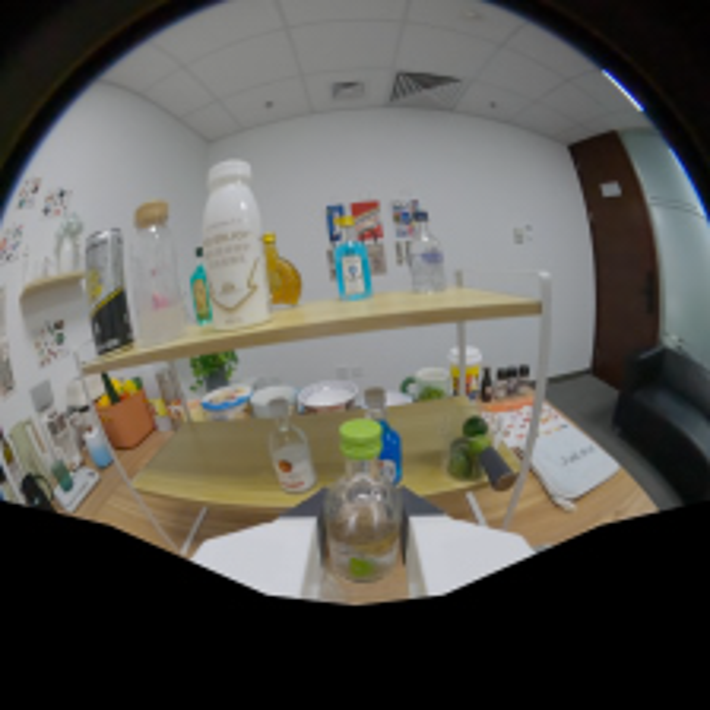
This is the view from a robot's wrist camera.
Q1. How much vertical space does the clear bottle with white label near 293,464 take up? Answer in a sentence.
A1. It stands 9.4 centimetres high.

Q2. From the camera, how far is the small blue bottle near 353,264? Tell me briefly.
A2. 28.6 centimetres, roughly.

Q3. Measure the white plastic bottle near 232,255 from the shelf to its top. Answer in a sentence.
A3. It's 30.6 centimetres tall.

